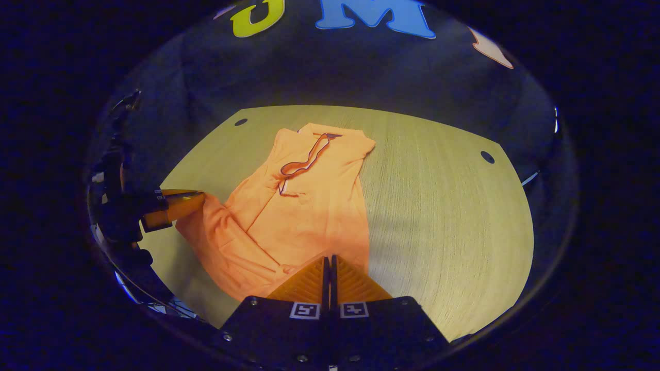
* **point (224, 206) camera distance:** 26.0 centimetres
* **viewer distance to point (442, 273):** 16.3 centimetres
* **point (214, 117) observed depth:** 57.2 centimetres
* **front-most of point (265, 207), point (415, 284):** point (415, 284)
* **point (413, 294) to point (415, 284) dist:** 1.8 centimetres
